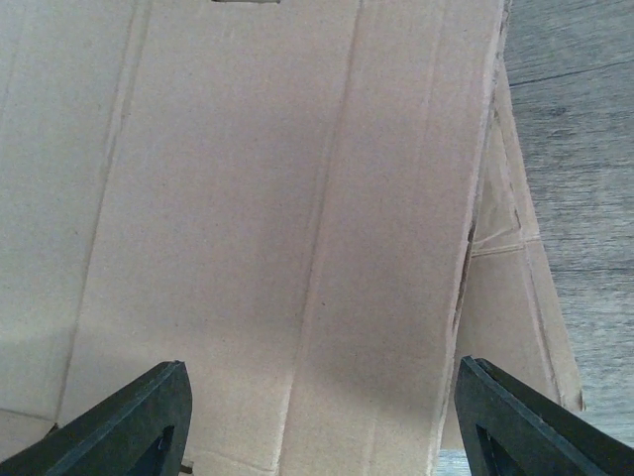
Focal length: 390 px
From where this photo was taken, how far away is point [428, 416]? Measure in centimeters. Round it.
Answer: It's 12 cm away.
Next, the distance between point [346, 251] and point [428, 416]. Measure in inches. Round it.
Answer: I get 2 in.
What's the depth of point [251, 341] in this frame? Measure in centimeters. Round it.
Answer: 14 cm from the camera.
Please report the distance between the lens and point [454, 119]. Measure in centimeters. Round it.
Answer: The depth is 12 cm.
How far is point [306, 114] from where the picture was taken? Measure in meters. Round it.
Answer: Point [306, 114] sits about 0.14 m away.
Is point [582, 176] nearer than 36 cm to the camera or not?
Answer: Yep.
